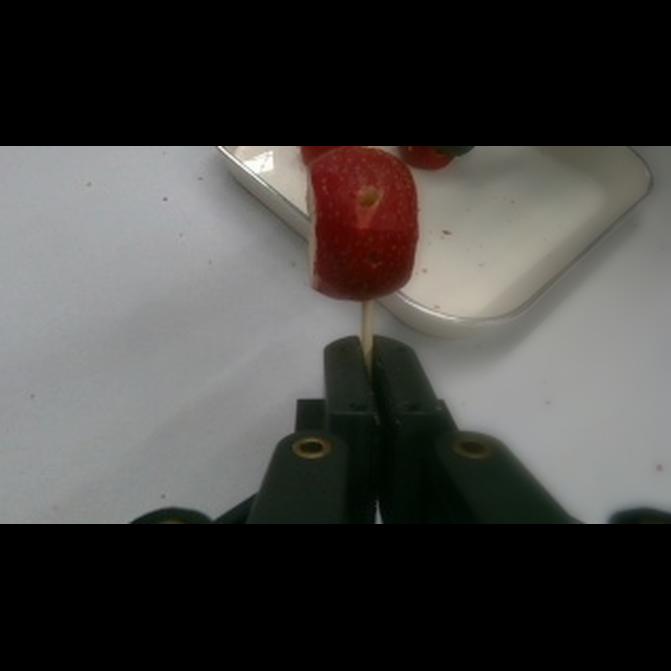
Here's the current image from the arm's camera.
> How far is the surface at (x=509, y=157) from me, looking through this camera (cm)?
22.4
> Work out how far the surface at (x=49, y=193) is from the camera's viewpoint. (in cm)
17.8
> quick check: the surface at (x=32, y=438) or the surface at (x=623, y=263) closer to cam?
surface at (x=32, y=438)
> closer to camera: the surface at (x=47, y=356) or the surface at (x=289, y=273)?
surface at (x=47, y=356)
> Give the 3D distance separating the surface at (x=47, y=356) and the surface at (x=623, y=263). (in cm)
21.9
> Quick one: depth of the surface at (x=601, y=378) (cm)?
15.9
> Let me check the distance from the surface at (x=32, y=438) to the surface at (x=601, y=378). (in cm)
17.9
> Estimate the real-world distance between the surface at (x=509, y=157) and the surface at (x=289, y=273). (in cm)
13.0
